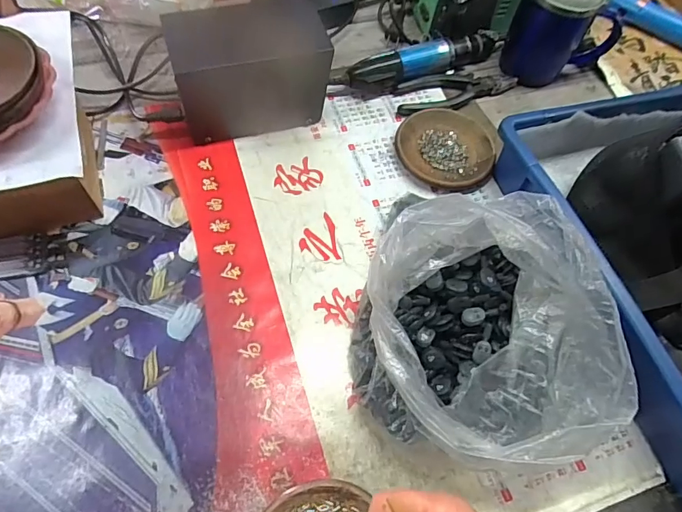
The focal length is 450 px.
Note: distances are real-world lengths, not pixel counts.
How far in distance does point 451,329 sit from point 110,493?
299 millimetres

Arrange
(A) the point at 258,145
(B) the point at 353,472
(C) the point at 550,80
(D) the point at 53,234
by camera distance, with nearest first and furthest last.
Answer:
(B) the point at 353,472, (D) the point at 53,234, (A) the point at 258,145, (C) the point at 550,80

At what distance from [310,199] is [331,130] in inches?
4.00

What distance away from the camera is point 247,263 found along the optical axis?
17.63 inches

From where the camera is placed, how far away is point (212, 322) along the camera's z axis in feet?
1.36

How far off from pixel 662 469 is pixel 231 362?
374 mm

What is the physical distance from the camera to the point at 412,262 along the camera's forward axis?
382 mm

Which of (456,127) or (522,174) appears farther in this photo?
(456,127)

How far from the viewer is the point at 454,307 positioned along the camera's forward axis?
39.5cm

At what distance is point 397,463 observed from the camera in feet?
1.21

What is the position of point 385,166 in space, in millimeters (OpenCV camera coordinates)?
(51, -103, 518)

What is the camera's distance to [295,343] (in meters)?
0.41

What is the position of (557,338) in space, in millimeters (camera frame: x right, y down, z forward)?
(169, 64, 352)

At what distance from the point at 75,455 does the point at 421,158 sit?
436 millimetres

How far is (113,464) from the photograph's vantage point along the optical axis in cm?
35.1

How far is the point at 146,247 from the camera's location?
44.7 cm

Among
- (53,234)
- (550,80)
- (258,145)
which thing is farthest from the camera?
(550,80)

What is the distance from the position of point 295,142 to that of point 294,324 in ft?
0.73

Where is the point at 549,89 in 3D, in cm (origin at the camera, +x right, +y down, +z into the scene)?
(28.2, -22.4, 60.8)

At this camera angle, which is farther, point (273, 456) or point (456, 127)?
point (456, 127)

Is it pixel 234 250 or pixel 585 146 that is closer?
pixel 234 250

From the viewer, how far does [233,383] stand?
0.39 meters

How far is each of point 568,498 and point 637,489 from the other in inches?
2.39
